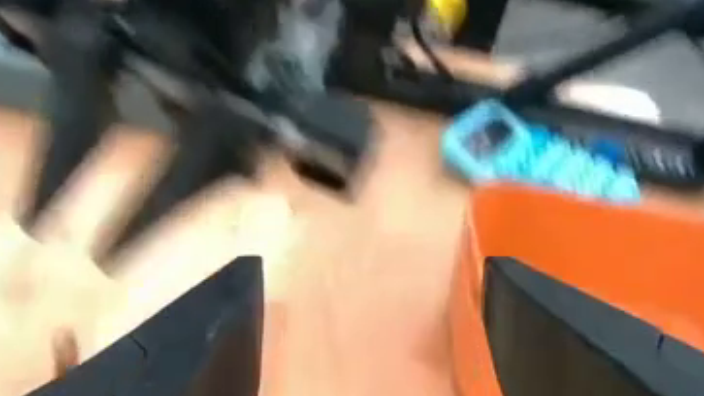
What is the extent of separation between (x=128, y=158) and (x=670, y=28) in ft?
1.54

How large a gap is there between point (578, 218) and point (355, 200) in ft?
0.51

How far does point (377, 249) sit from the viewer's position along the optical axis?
17.15 inches

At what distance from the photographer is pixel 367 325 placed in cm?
37.7

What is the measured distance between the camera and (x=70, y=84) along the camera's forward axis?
0.790ft

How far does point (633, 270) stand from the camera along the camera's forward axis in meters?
0.42

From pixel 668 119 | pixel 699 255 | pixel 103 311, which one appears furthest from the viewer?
pixel 668 119

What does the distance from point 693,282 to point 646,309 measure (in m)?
0.03

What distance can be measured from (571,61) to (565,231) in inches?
9.71

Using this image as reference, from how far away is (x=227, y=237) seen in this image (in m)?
0.41

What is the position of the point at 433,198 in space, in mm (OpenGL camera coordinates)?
(63, -1, -499)

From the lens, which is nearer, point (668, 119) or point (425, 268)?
point (425, 268)

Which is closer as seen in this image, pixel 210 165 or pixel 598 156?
pixel 210 165

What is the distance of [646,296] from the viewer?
42.8 centimetres

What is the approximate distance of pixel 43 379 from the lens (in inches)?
11.77

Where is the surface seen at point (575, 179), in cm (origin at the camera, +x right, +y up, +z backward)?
(18.1, 1.5, -52.1)

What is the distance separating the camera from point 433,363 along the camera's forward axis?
36.6 cm

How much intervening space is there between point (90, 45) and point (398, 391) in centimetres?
23.3

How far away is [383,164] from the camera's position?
523mm

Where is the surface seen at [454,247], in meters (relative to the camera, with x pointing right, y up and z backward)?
(0.073, -0.035, -0.455)

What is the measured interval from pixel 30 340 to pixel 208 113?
169 mm

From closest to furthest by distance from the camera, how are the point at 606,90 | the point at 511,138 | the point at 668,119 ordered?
the point at 511,138, the point at 668,119, the point at 606,90

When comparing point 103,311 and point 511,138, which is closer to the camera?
point 103,311
